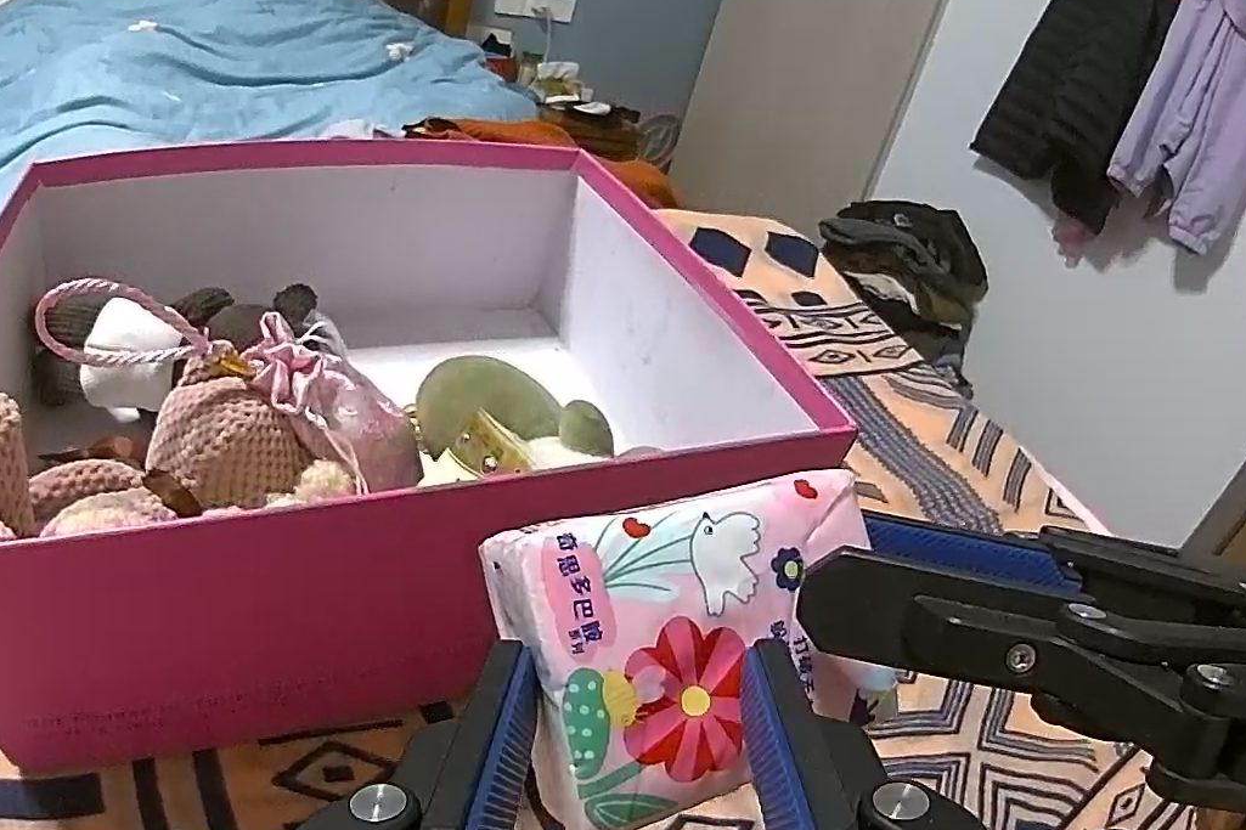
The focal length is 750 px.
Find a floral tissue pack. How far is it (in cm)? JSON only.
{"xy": [642, 610], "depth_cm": 12.1}
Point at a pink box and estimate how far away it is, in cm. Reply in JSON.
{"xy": [102, 648], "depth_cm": 14.9}
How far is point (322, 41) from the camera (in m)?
1.299
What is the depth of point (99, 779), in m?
0.176
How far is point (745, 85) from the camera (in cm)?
209.9
